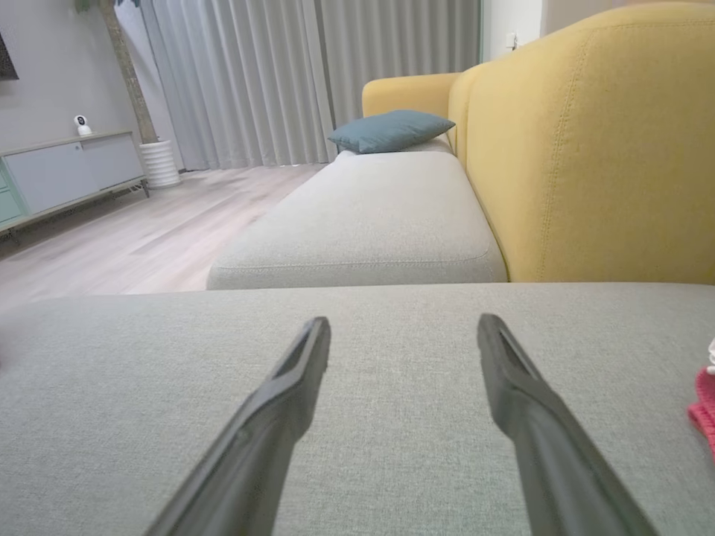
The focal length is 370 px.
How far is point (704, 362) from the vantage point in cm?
26.5

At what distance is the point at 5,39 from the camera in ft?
8.010

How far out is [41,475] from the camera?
0.260 meters

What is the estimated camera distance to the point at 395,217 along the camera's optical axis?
748mm

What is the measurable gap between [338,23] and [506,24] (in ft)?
5.762

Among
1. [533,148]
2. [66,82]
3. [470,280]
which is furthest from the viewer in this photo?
[66,82]

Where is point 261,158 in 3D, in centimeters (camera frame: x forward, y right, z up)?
(400.0, -97.9, 112.4)

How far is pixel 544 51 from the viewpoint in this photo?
548 mm

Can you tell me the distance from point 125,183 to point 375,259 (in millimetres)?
2883

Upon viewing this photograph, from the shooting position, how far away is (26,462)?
27.3 cm

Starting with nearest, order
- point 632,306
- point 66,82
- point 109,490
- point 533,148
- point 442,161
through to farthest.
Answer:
point 109,490, point 632,306, point 533,148, point 442,161, point 66,82

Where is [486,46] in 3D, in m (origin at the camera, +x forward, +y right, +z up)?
(2.860, 1.003, 1.720)

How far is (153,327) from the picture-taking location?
43.3 cm

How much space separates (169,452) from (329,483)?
0.400 feet

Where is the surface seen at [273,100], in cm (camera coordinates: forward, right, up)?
(374.2, -79.0, 160.4)

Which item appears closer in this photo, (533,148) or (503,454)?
(503,454)

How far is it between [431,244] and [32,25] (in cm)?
337.3

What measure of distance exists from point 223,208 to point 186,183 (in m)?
1.196

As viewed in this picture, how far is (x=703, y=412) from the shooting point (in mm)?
202

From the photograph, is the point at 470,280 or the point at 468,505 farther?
the point at 470,280

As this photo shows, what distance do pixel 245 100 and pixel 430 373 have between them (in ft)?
13.301

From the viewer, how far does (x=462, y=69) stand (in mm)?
3356

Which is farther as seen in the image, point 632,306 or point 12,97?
point 12,97
